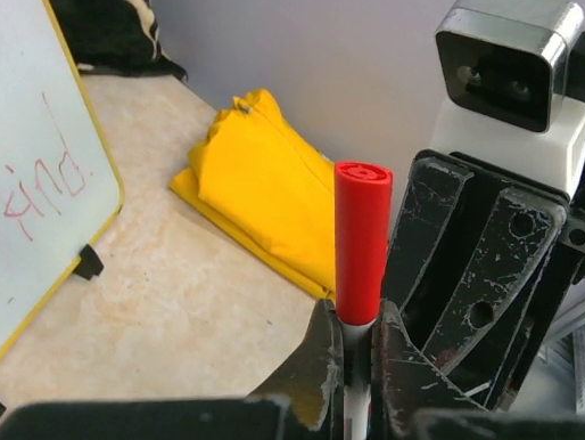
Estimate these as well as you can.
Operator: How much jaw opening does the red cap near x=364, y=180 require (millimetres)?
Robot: Around 11 millimetres across.
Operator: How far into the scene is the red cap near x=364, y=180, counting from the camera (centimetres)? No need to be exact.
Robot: That's 10 centimetres.
